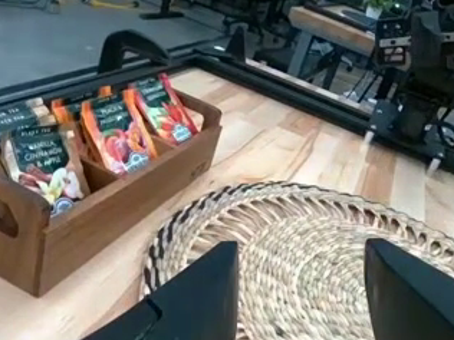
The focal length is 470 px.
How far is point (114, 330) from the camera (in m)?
0.065
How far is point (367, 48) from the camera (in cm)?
188.6
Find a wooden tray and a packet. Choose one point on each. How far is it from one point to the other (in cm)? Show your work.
Wooden tray: at (32, 247), depth ≈ 26.8 cm
Packet: at (160, 105), depth ≈ 42.8 cm
Offset across the image ≈ 11.5 cm
Depth offset = 42.8 - 26.8 = 16.0 cm
Total distance = √(offset across the image² + depth offset²) = √(11.5² + 16.0²) = 19.7 cm
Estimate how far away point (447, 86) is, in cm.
67.2
